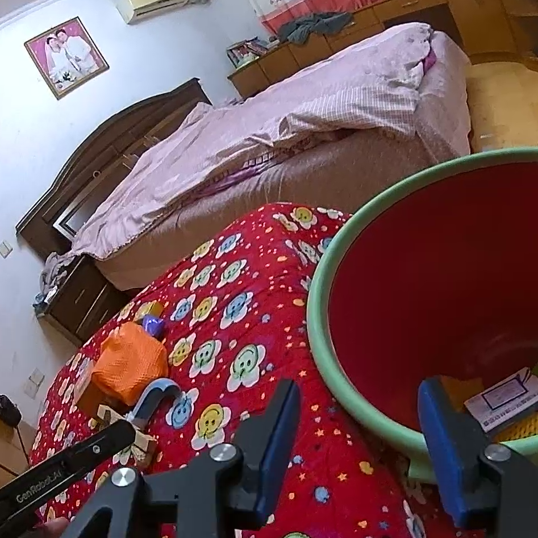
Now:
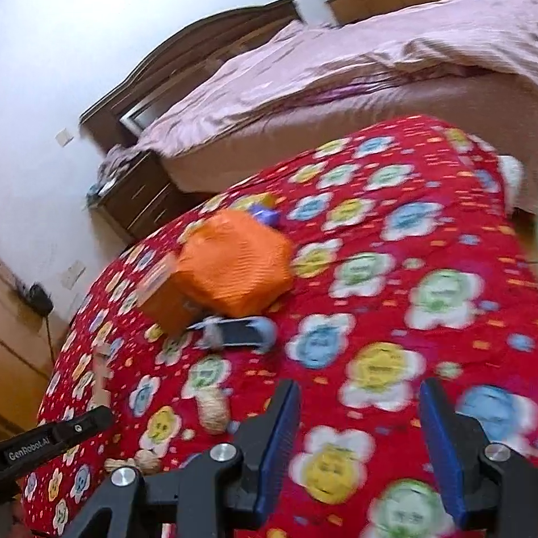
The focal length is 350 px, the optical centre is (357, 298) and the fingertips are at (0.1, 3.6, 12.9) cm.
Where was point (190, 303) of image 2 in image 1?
[108, 397]
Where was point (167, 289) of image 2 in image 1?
[90, 388]
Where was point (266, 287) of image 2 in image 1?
[147, 380]
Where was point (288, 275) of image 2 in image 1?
[164, 367]
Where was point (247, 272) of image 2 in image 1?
[135, 371]
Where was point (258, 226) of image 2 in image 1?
[143, 334]
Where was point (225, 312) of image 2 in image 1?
[123, 400]
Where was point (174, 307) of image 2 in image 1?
[98, 400]
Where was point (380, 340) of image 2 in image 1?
[211, 402]
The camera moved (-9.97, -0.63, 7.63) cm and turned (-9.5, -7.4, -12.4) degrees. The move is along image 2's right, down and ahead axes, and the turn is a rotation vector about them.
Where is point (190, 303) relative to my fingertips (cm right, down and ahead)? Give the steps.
Match in image 1: (108, 397)
Lens distortion: too large to triangulate
Depth ~ 24.8 cm
Right of the camera ~ -12.9 cm
Down from the camera ~ 0.4 cm
Offset = (right, down, depth) - fingertips = (-12.9, 0.4, 24.8) - (0.1, 3.6, 12.9) = (-13.0, -3.2, 11.9) cm
Would the fingertips close on that exact spot? no
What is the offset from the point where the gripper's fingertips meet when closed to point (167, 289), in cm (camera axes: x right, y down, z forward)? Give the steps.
Match in image 1: (90, 388)
Lens distortion: too large to triangulate
Depth ~ 23.4 cm
Right of the camera ~ -14.1 cm
Down from the camera ~ -0.7 cm
Offset = (right, down, depth) - fingertips = (-14.1, -0.7, 23.4) - (0.1, 3.6, 12.9) = (-14.2, -4.3, 10.5) cm
Would the fingertips close on that exact spot? no
